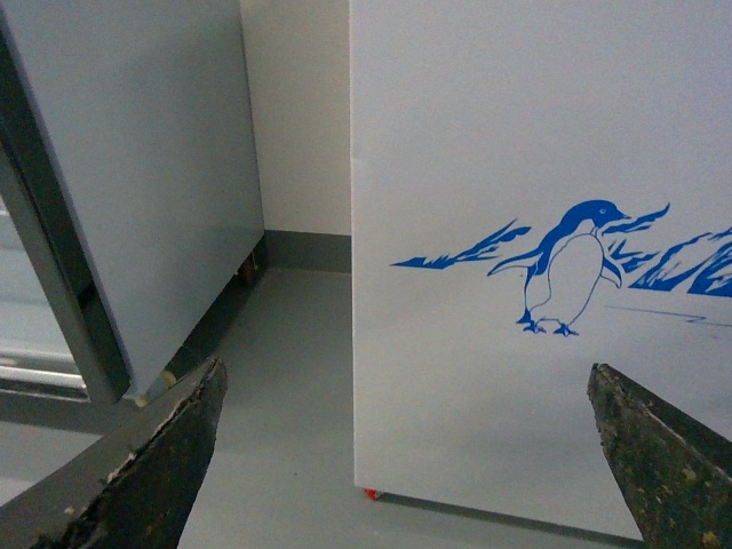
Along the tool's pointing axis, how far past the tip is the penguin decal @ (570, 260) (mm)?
239
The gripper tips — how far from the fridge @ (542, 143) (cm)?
27.2
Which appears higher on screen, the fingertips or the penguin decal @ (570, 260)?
the penguin decal @ (570, 260)
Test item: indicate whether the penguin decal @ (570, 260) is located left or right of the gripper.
right
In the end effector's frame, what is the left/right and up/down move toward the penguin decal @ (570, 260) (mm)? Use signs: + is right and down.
[152, 94]
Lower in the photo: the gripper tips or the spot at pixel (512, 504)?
the spot at pixel (512, 504)
